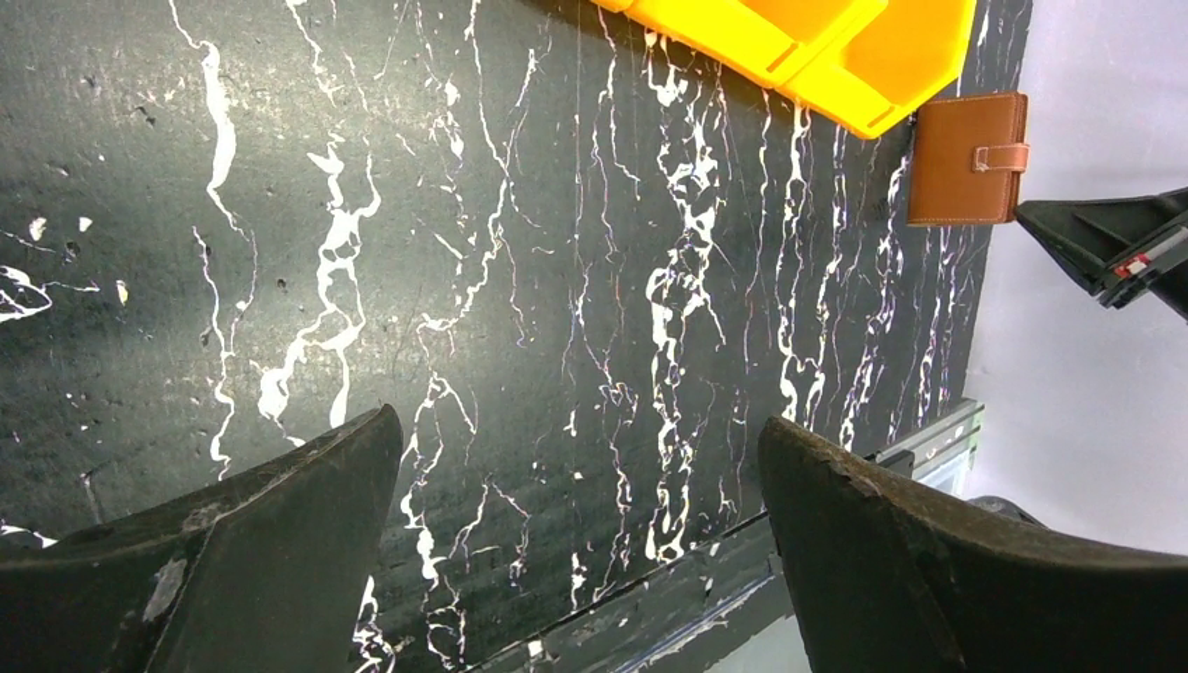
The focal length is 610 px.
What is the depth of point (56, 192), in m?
0.191
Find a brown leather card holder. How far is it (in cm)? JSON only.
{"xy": [971, 153], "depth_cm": 49.3}
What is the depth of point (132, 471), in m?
0.221
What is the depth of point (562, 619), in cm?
38.1
